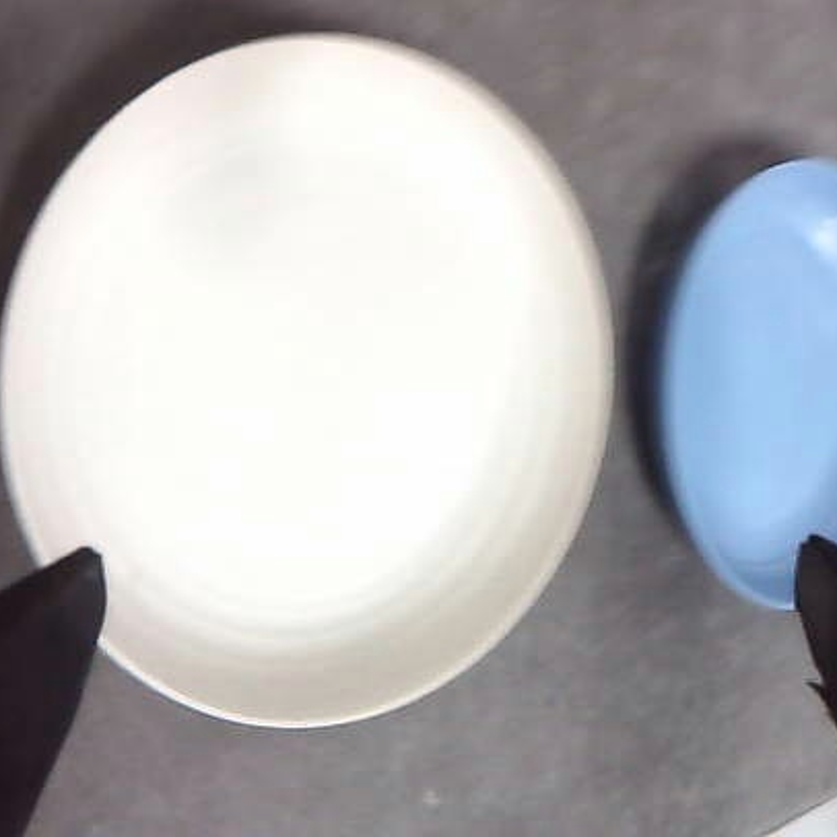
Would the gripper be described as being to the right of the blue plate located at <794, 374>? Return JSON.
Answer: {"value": false}
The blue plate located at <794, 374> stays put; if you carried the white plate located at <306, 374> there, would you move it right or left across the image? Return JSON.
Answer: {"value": "right"}
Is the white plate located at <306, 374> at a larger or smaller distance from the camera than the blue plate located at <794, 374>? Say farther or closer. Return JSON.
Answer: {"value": "closer"}
